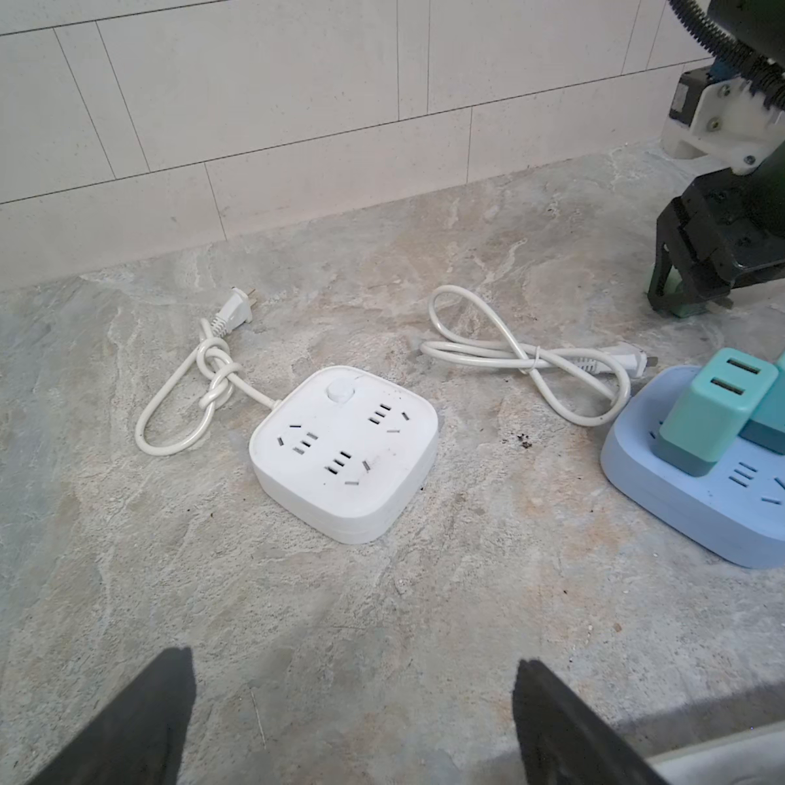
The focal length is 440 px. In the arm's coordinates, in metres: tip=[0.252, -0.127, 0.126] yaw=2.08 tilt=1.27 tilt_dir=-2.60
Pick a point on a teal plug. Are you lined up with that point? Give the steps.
Teal plug: at (717, 404)
Spot straight below the gripper: (375, 780)
Offset right in the image ≈ 0.162 m
Offset up in the image ≈ 0.110 m
Image right, in the arm's axes = (cos(yaw), sin(yaw)) = (cos(2.08), sin(2.08)) = (-0.487, 0.873)
Image up, in the arm's axes = (-sin(yaw), cos(yaw)) = (-0.873, -0.487)
Move = offset right × image right + offset up × image up = 0.162 × (-0.487, 0.873) + 0.110 × (-0.873, -0.487) = (-0.175, 0.088) m
Target = tip + move = (0.252, -0.127) + (-0.175, 0.088) = (0.077, -0.039) m
Distance to move = √((-0.175)² + 0.088²) = 0.196 m
Lined up (within 0.02 m)? 0.196 ≥ 0.02, so no
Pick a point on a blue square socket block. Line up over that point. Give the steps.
Blue square socket block: at (761, 508)
Spot straight below the gripper: (375, 780)
Offset right in the image ≈ 0.190 m
Offset up in the image ≈ 0.088 m
Image right, in the arm's axes = (cos(yaw), sin(yaw)) = (cos(2.08), sin(2.08)) = (-0.487, 0.873)
Image up, in the arm's axes = (-sin(yaw), cos(yaw)) = (-0.873, -0.487)
Move = offset right × image right + offset up × image up = 0.190 × (-0.487, 0.873) + 0.088 × (-0.873, -0.487) = (-0.169, 0.123) m
Target = tip + move = (0.252, -0.127) + (-0.169, 0.123) = (0.083, -0.004) m
Distance to move = √((-0.169)² + 0.123²) = 0.209 m
Lined up already (within 0.02 m)? 0.209 ≥ 0.02, so no
